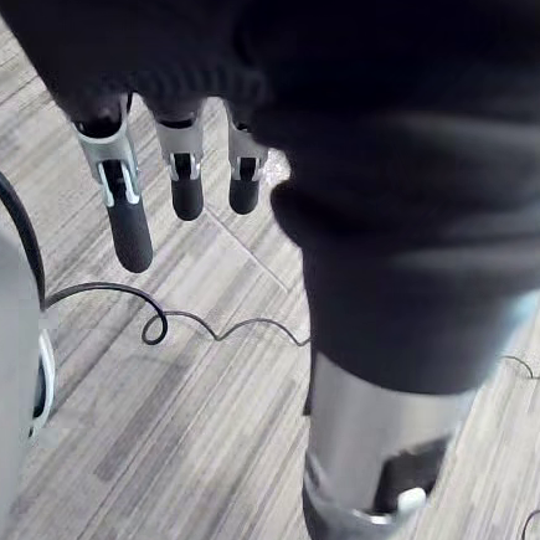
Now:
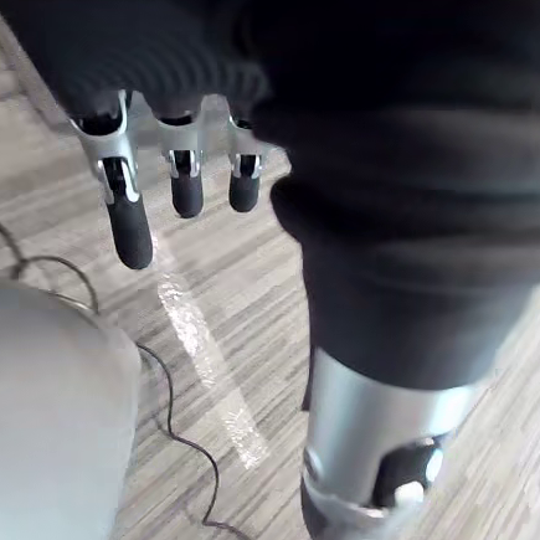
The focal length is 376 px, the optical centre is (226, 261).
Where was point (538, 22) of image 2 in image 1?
on the gripper
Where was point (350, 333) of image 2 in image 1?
on the gripper
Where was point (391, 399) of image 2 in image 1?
on the gripper
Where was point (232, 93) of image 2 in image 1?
on the gripper
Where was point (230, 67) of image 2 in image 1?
on the gripper
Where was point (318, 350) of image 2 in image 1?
on the gripper
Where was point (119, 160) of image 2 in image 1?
on the gripper
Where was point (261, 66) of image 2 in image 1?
on the gripper
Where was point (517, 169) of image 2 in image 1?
on the gripper
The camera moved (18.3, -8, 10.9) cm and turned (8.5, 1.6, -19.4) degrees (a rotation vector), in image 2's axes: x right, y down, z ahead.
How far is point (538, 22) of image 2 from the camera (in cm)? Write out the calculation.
Same point in image 1: it moves with the camera, so can't triangulate
Depth ≈ 3.7 cm
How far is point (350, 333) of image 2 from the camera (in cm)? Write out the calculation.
Same point in image 1: it moves with the camera, so can't triangulate
Depth ≈ 5.6 cm
